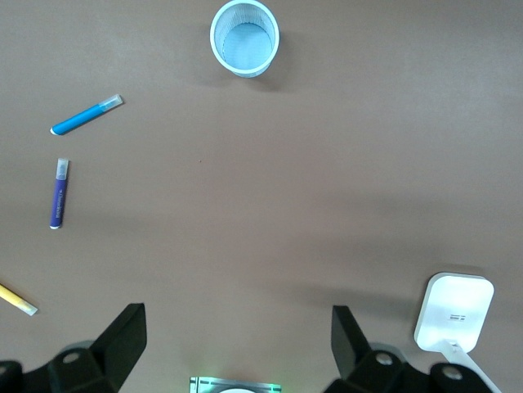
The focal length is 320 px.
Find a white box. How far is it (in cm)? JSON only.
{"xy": [453, 311], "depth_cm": 60.2}
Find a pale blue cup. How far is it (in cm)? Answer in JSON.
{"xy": [243, 38], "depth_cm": 49.0}
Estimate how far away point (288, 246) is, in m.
0.586
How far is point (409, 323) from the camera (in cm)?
62.7
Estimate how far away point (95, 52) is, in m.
0.502
